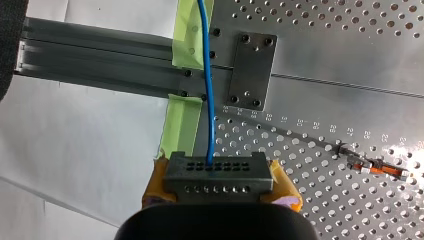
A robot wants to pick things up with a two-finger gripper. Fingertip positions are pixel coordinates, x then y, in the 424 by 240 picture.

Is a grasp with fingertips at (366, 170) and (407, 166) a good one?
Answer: No

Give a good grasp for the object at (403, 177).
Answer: [[368, 182], [377, 146]]

